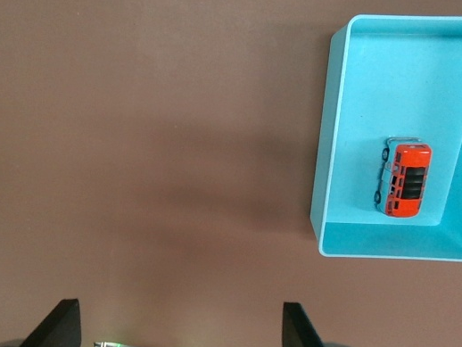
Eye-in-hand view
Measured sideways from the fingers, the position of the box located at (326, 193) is 17.5 cm right.
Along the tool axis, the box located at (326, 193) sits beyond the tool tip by 30.2 cm.
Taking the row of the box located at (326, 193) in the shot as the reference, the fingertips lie below it.
